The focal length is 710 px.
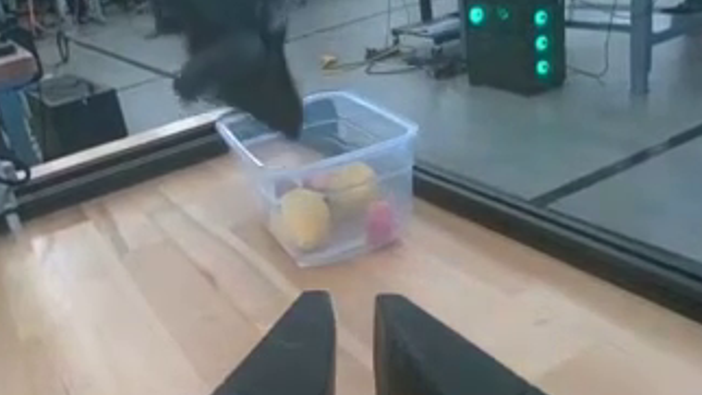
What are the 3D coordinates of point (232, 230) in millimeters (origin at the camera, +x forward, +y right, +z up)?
(624, -107, -29)

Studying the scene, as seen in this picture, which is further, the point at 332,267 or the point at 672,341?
the point at 332,267

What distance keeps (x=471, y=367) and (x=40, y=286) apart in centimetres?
56.9

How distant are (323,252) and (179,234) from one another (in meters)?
0.161

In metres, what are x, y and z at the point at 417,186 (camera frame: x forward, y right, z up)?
(0.638, 0.057, 0.009)

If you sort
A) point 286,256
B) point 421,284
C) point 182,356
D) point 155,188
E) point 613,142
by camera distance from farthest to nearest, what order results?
point 613,142
point 155,188
point 286,256
point 421,284
point 182,356

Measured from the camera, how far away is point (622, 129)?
2899 millimetres

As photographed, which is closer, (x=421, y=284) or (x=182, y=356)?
(x=182, y=356)

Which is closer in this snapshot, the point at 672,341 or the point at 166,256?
the point at 672,341

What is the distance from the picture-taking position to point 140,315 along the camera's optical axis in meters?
0.509

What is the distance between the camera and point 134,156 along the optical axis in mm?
806

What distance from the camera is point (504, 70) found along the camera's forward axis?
3569mm

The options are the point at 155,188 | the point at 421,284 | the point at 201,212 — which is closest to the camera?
the point at 421,284

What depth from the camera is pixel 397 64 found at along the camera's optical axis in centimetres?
415.5

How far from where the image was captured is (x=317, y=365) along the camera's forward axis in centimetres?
8.0

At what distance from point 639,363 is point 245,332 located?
240 millimetres

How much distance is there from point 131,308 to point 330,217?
164 millimetres

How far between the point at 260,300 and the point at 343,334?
79mm

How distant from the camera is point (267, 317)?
483 mm

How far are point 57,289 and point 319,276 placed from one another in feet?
0.732

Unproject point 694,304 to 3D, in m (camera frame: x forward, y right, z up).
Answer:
(0.420, 0.196, -0.062)

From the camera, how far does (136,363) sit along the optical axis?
45.3cm

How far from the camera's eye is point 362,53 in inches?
162.99
